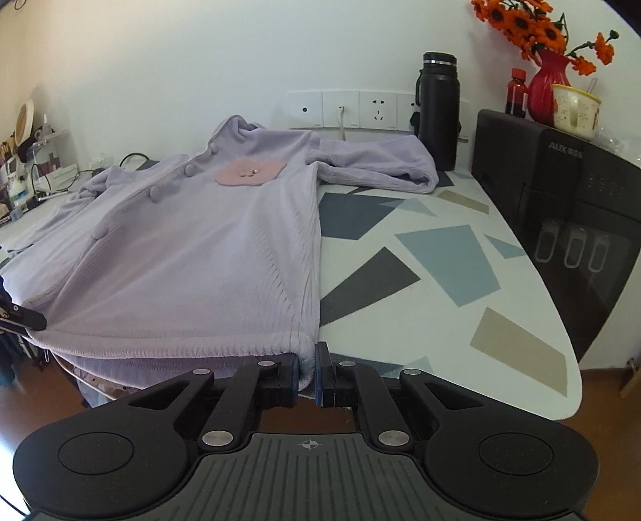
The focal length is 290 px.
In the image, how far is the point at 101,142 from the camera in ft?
2.691

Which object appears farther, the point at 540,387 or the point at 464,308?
the point at 464,308

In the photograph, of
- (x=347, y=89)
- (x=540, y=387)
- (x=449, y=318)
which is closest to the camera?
(x=540, y=387)

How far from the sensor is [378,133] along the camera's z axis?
2.048 feet

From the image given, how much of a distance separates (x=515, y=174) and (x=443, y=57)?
0.907 feet

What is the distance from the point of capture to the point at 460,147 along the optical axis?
0.571 metres

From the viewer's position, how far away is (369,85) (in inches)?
22.35

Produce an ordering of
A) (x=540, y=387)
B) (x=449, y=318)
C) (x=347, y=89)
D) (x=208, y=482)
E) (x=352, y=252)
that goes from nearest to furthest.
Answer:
(x=208, y=482) < (x=540, y=387) < (x=449, y=318) < (x=352, y=252) < (x=347, y=89)

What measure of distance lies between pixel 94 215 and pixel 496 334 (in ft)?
2.017

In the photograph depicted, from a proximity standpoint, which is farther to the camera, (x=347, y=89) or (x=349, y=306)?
(x=347, y=89)

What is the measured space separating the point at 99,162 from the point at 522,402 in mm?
1257

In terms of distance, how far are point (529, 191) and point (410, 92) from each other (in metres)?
0.383

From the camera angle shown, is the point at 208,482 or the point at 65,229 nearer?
the point at 208,482

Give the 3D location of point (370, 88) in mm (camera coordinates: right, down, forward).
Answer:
(141, -420, 572)

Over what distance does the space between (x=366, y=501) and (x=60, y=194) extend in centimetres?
106.2

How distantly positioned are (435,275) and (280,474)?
24.3 cm

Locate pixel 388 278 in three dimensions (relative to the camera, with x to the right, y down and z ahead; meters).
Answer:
(0.071, 0.003, 0.256)

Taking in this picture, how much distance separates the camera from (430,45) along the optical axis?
47.1 cm

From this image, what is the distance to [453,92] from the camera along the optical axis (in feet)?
1.471

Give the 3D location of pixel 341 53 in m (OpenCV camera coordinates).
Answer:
(0.076, -0.499, 0.538)

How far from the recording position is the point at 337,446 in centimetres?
5.4

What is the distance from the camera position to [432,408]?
64 millimetres

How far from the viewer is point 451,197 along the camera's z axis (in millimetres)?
412
